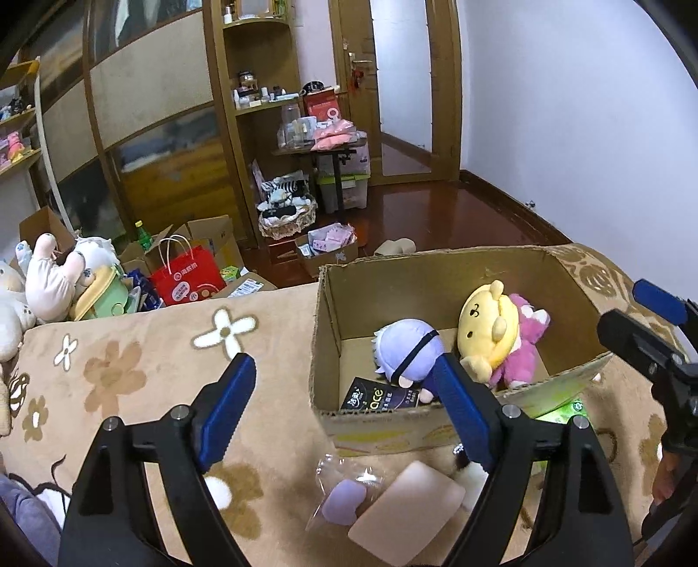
Measured from the camera, the point at (150,233) is 1182mm away.
Straight-line distance, the point at (570,294) to the point at (530,239): 1413mm.
The point at (124,178) and the point at (514,316) sit about 1613mm from each other.
The depth of the point at (124,178) is 964mm.
The range from the camera to the point at (570,294) is 197mm.
In camera coordinates, the point at (456,332) has a depth of 300mm.
From where the picture was taken, the point at (514,316) is about 204mm away.
